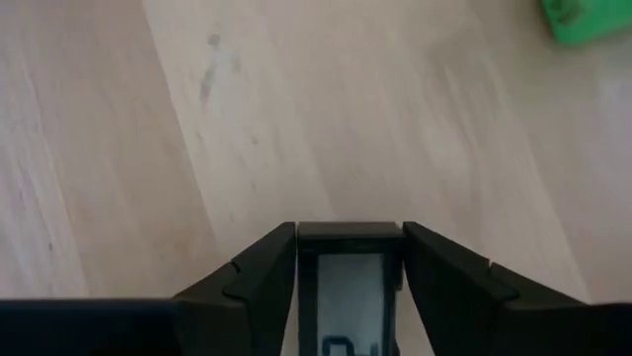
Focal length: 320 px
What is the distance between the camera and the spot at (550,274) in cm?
13.3 cm.
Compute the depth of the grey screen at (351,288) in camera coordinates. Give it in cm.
10.1 cm.
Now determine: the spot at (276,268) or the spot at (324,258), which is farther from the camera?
The spot at (324,258).
